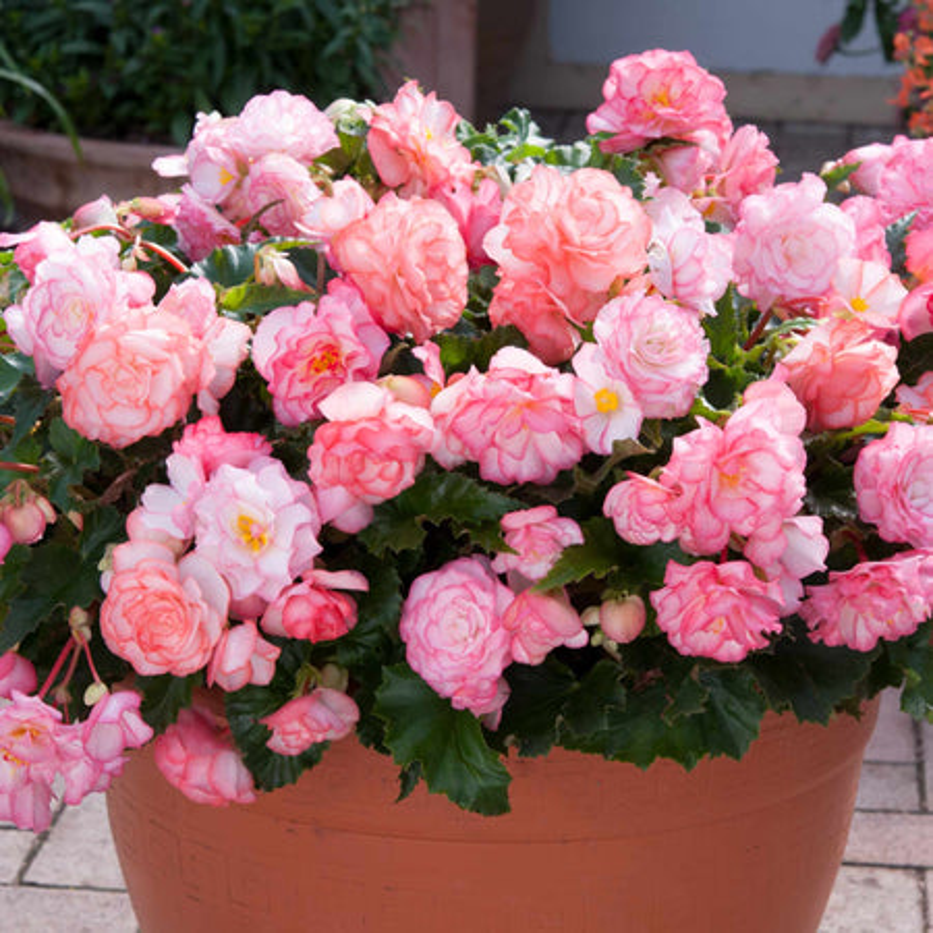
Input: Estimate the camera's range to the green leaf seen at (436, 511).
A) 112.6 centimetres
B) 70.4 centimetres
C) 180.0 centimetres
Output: A)
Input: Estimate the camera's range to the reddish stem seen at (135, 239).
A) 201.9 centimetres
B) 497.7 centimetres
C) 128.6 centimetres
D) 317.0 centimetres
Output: C)
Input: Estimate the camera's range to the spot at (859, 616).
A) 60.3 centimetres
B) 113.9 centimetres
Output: B)
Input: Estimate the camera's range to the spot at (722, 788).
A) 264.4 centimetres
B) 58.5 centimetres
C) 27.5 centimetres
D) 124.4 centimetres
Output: D)
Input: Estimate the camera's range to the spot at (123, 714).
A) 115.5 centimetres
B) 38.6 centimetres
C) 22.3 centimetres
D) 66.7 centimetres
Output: A)
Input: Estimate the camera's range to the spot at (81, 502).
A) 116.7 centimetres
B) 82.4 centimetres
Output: A)
